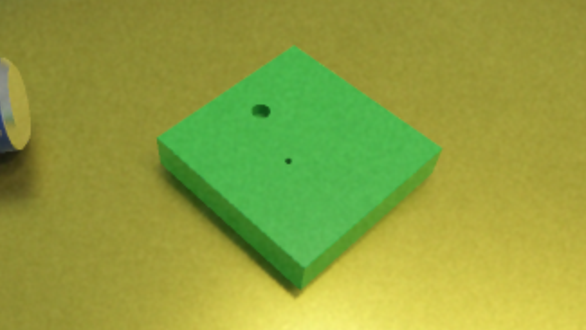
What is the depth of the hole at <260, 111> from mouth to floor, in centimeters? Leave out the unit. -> 0.8
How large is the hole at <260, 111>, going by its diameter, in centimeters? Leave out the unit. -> 1.1
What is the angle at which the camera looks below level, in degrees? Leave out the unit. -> 52
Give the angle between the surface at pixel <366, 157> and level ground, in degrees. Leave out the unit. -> 0
